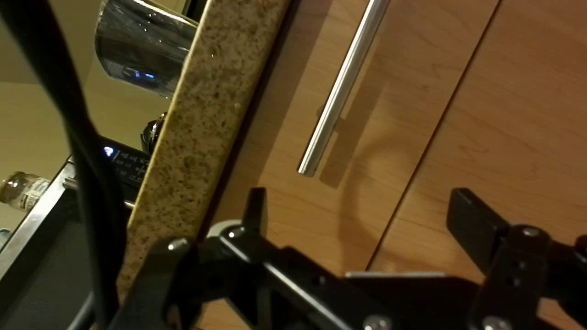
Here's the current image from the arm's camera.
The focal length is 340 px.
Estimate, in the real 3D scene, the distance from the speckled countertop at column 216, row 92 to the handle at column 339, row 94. 7.2 cm
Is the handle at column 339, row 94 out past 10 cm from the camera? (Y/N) Y
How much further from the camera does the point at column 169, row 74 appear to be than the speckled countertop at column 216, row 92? 40.8 cm
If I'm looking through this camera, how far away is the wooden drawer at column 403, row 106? 23.9 cm
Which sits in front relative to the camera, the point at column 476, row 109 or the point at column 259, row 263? the point at column 259, row 263
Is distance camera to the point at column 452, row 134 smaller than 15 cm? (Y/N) N
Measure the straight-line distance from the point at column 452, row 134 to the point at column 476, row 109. 2.5 cm
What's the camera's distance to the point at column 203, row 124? 19.6 cm
